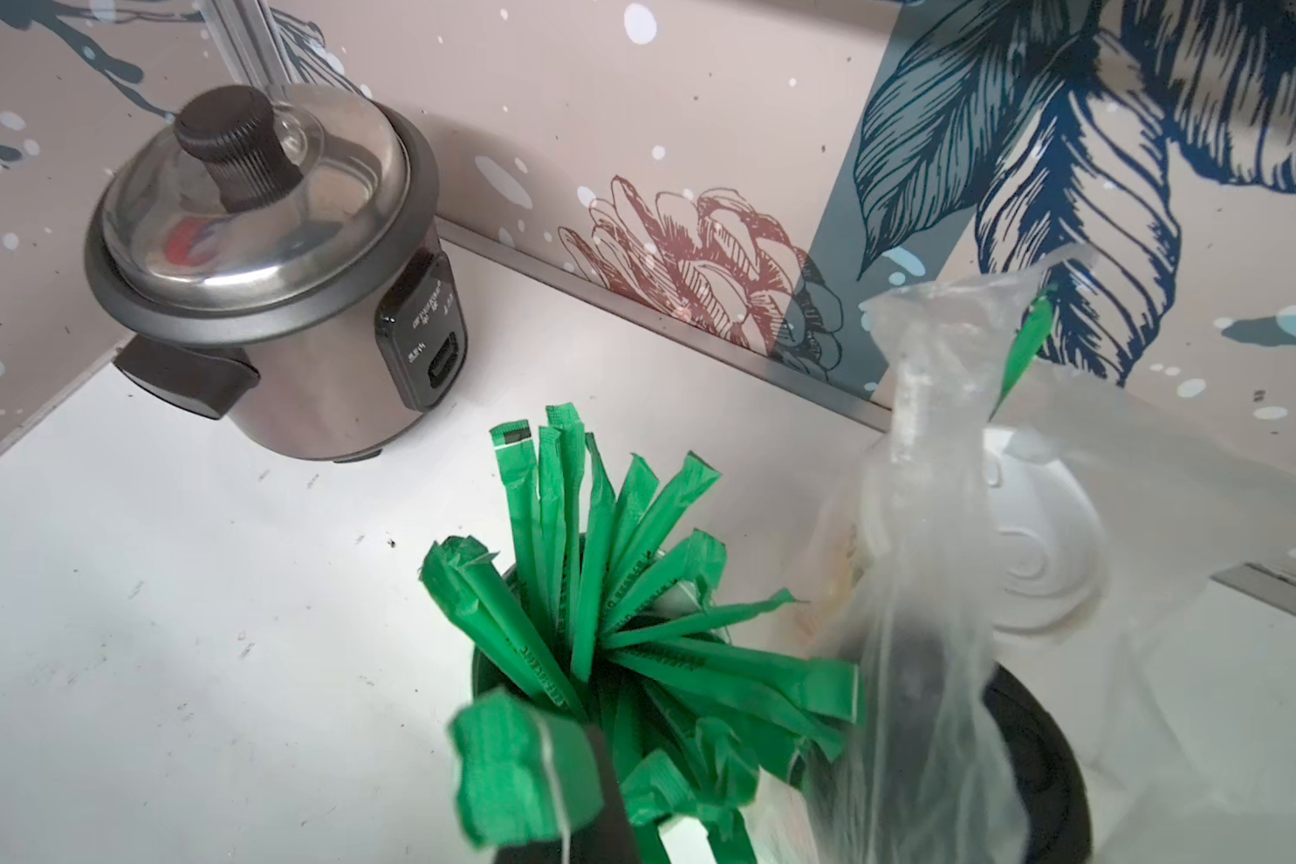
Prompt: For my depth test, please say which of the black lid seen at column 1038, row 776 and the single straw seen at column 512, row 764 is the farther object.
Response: My answer is the black lid.

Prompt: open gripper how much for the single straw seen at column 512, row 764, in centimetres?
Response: About 1.9 cm.

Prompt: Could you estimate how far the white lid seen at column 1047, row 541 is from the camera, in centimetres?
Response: Estimated at 21.9 cm.

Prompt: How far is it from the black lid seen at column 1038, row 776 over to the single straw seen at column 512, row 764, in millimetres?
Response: Estimated: 197 mm.

